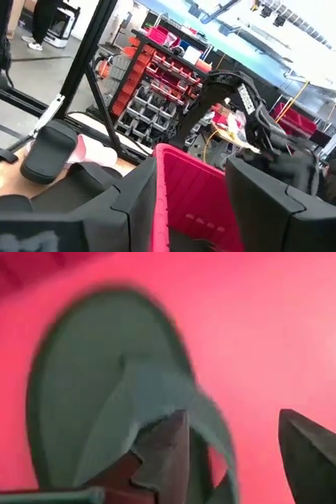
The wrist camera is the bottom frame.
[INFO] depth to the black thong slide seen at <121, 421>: 17.2 cm.
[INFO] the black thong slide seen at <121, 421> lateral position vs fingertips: 5.4 cm left.
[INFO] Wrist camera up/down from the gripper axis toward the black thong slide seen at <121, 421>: Down.
